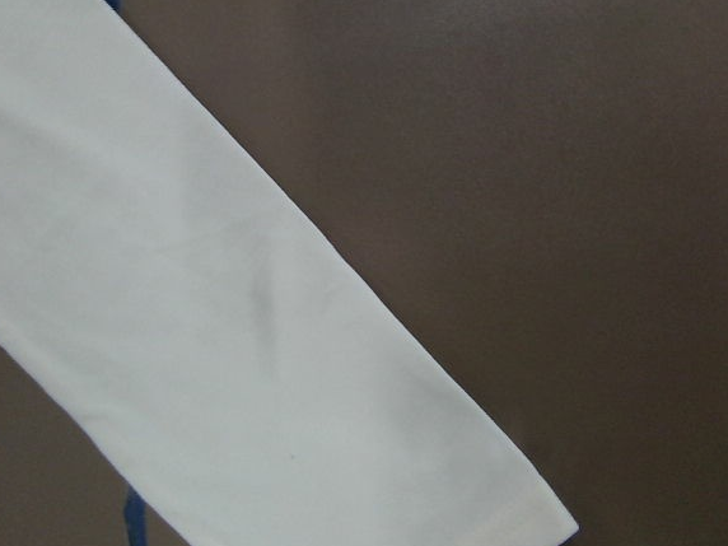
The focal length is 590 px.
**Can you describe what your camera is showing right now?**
A long piece of white fabric, like a sleeve, lies diagonally across a brown surface, with bits of blue showing at its edges.

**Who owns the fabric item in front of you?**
I can't tell from the photo.

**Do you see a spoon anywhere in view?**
No, there isn't one.

**camera to the sleeve @ (200,298) distance pls**
around 0.236 metres

